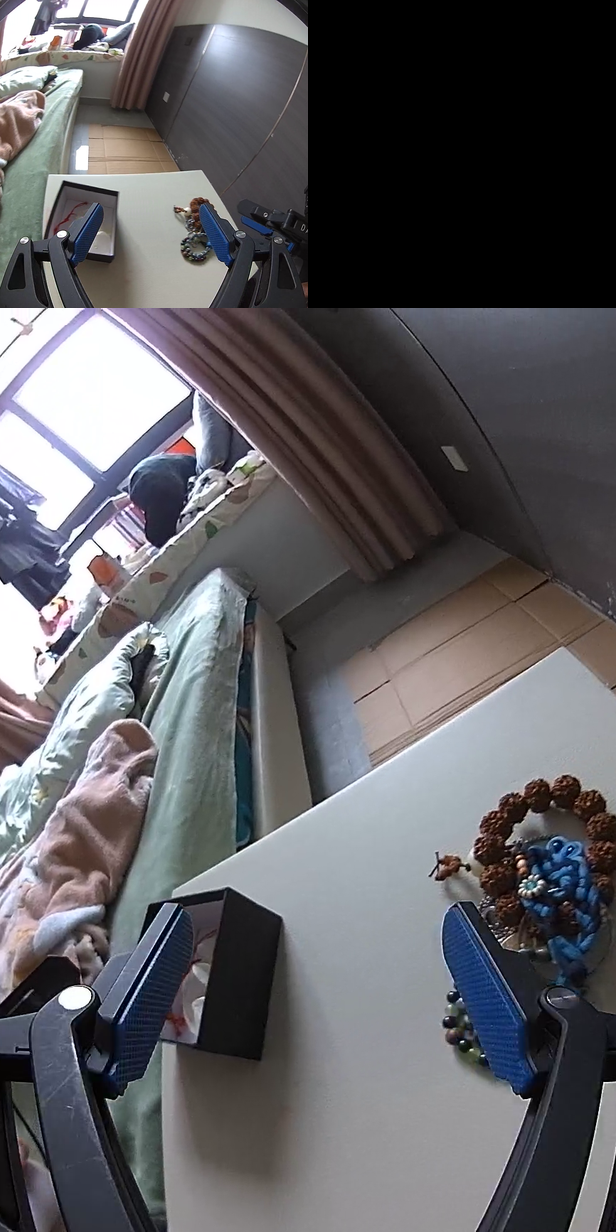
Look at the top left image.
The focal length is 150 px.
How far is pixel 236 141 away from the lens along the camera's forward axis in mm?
686

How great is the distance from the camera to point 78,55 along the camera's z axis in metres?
1.116

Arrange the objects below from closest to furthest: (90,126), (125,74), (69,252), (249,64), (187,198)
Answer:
(69,252) → (187,198) → (249,64) → (90,126) → (125,74)

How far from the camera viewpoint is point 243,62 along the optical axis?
58.6 cm

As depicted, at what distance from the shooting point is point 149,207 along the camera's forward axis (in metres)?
0.299

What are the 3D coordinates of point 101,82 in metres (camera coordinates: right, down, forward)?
(-0.582, -0.814, 1.433)

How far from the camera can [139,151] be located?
45.82 inches

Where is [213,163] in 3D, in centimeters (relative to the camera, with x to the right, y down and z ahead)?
(36.0, 5.5, 83.0)

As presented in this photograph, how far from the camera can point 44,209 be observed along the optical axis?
206 millimetres

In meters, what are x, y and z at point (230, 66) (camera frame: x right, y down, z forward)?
(0.460, -0.536, 0.678)

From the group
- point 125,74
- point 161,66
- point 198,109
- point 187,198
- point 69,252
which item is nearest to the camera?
point 69,252

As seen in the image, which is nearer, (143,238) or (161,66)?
(143,238)

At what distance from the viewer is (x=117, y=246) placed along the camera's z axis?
0.691 feet

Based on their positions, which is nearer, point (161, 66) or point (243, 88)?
point (243, 88)

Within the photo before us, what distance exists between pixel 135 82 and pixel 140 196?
4.628 ft

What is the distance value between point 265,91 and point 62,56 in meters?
1.721

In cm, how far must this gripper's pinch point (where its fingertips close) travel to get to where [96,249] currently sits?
14.8

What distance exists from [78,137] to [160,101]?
2.888ft

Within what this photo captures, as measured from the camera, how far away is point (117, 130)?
4.295 ft

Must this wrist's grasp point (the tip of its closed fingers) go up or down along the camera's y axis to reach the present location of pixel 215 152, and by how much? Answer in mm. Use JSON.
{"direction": "up", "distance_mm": 55}

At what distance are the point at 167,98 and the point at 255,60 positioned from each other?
0.915m

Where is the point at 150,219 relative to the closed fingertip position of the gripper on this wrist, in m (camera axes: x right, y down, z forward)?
(-0.004, 0.089, 0.147)

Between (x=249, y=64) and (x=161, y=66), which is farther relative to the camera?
(x=161, y=66)

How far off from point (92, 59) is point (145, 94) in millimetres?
739

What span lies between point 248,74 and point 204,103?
1.252ft

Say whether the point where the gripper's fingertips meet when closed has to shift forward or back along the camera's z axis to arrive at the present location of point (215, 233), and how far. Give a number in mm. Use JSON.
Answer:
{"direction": "back", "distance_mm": 48}

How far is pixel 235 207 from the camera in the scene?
0.654 metres
